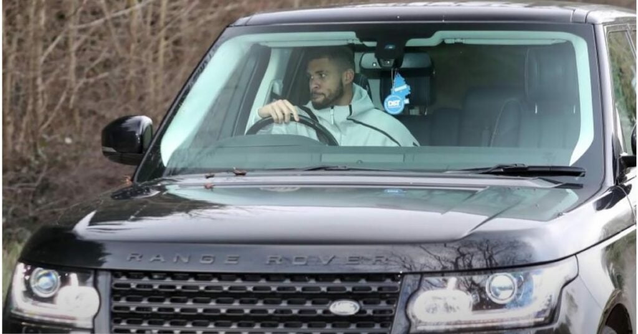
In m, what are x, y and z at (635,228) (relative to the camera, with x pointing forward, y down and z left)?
(9.98, 0.21, -1.07)

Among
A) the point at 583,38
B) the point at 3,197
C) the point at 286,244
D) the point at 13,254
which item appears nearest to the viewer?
the point at 286,244

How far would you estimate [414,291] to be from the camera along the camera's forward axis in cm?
794

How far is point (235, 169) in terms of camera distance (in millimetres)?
10469

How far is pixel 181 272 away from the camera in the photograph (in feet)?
26.7

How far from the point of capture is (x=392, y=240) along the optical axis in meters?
8.05

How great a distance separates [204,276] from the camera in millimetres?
8117

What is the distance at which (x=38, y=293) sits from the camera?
857 cm

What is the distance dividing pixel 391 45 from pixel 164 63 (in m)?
16.1

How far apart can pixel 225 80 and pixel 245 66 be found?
0.27 m

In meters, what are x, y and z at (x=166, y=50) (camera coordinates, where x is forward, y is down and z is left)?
(27.78, -1.10, 1.45)

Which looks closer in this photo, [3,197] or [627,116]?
[627,116]

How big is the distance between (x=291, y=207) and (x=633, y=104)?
3711mm

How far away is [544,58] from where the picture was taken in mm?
11250

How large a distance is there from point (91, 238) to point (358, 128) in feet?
9.78

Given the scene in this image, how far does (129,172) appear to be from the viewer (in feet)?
84.6

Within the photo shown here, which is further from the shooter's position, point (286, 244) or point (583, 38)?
point (583, 38)

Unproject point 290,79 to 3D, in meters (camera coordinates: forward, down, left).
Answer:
(12.47, -0.37, 0.12)

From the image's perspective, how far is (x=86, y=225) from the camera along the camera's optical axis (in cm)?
880

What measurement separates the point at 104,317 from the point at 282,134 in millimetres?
2850

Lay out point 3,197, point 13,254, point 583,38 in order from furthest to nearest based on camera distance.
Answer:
point 3,197
point 13,254
point 583,38

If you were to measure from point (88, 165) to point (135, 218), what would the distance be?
17370mm

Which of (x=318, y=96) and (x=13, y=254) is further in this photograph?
(x=13, y=254)
